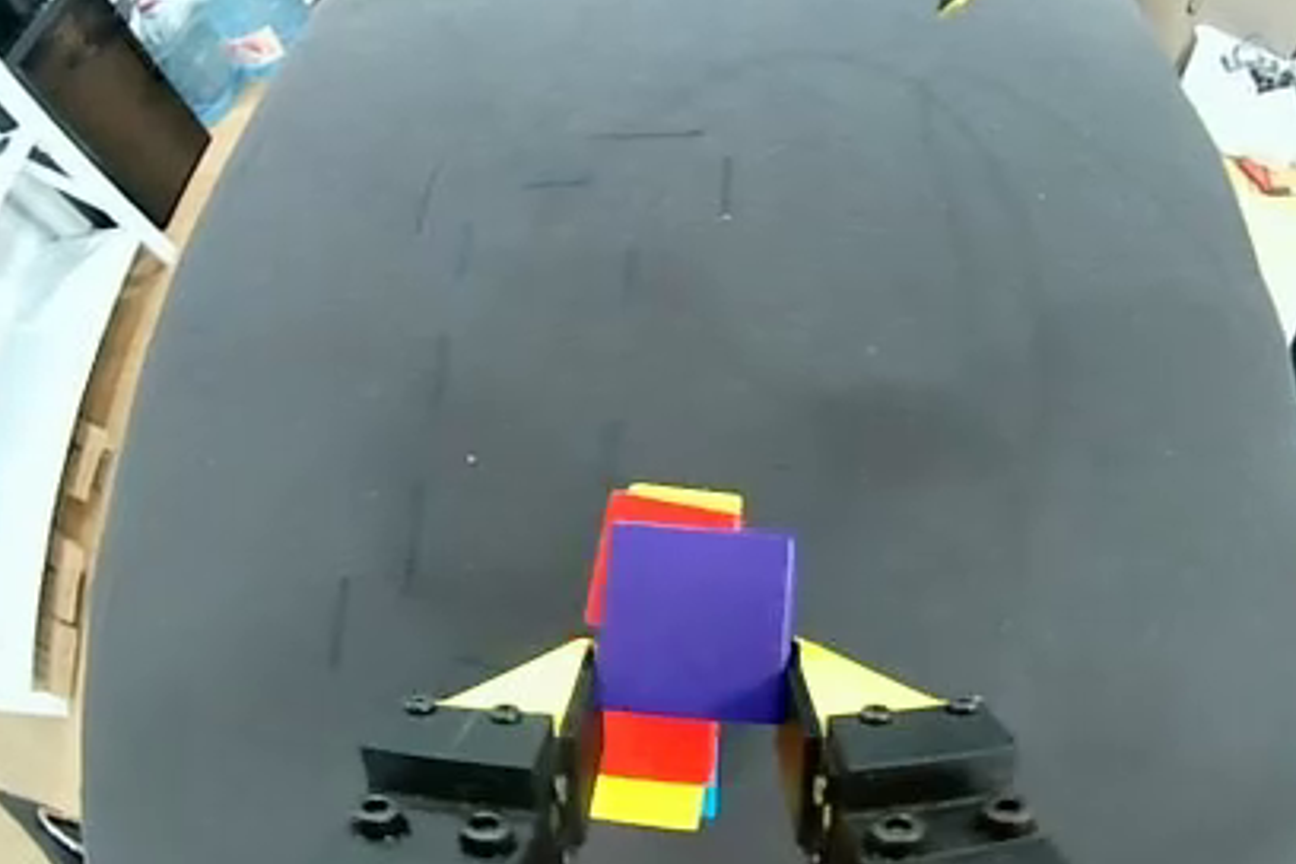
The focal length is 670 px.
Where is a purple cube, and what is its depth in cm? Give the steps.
Location: (697, 621)
Edges: (603, 615), (790, 629)
Size in pixels = √((790 - 603)² + (629 - 615)²) = 188 px
Actual size ≈ 3.0 cm
Depth = focal length × actual size / size in pixels = 670 × 3.0 / 188 = 10.7 cm
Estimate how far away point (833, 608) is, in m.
0.250
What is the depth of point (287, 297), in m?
0.320
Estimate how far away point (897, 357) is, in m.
0.289
